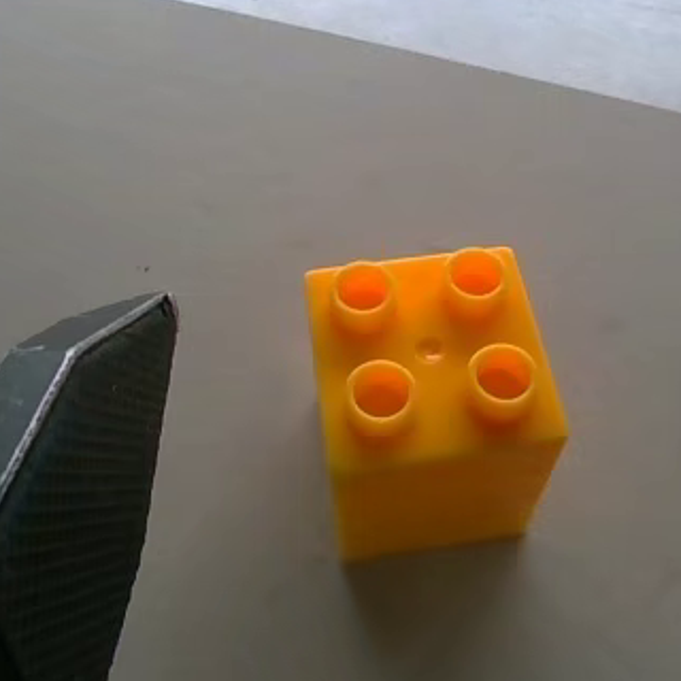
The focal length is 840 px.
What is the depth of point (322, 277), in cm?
12.6
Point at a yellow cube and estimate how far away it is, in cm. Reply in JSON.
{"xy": [439, 403], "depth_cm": 11.2}
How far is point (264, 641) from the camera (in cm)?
12.4
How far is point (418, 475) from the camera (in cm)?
11.0
